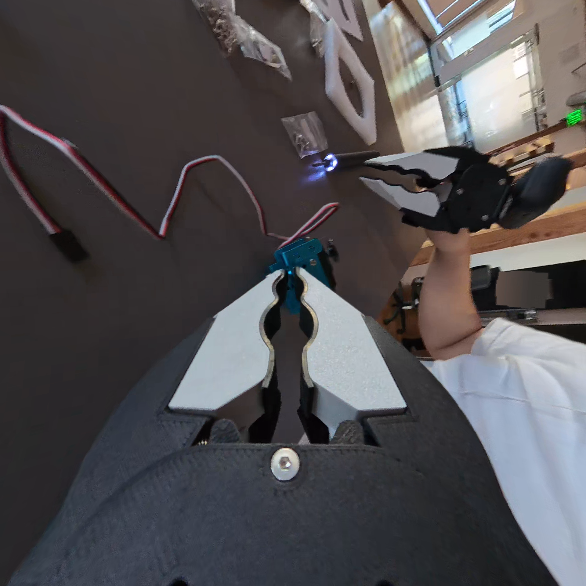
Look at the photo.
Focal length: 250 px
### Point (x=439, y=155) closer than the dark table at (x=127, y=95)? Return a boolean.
false

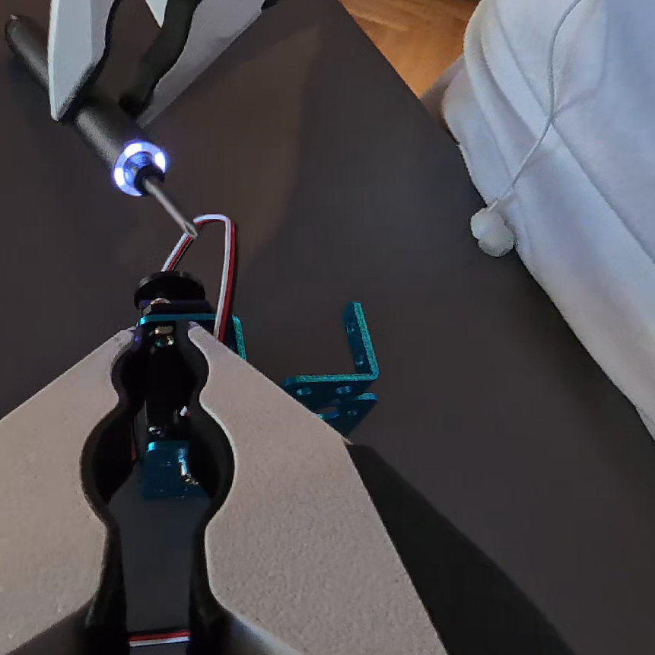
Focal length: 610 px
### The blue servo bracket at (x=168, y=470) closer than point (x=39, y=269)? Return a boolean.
true

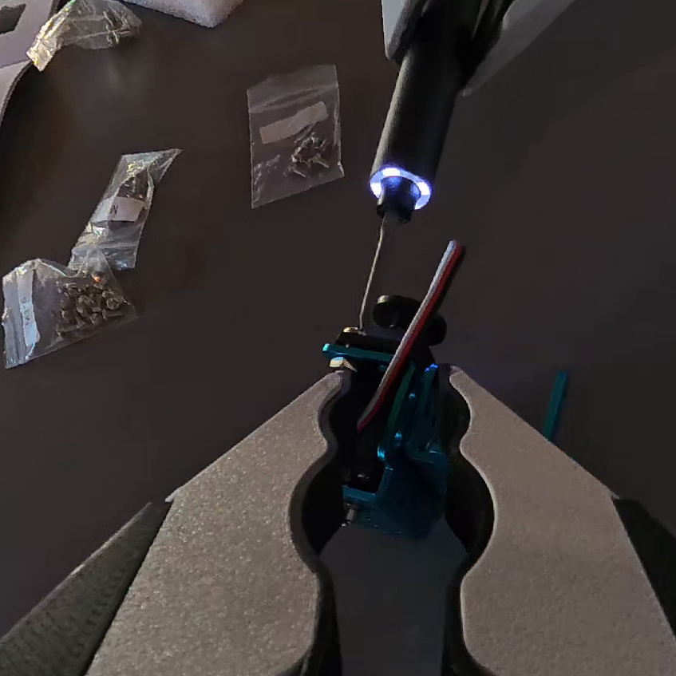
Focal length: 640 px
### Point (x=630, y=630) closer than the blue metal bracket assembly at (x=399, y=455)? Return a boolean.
true

